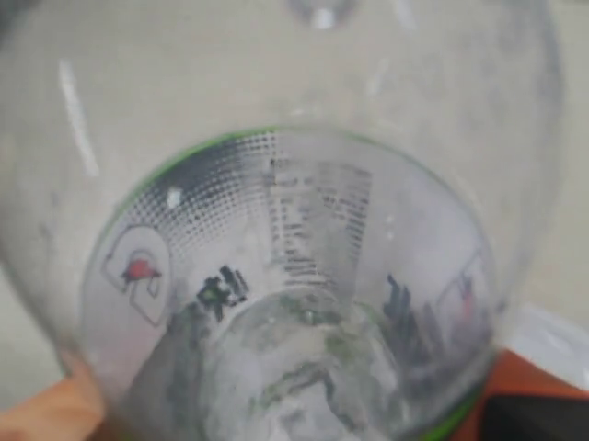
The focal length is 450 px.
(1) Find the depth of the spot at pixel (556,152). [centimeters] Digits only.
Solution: 43.8
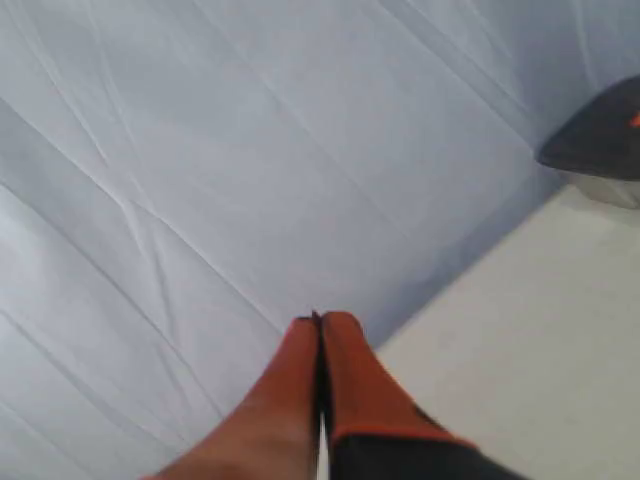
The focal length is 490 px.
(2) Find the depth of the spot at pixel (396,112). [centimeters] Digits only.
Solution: 69.0
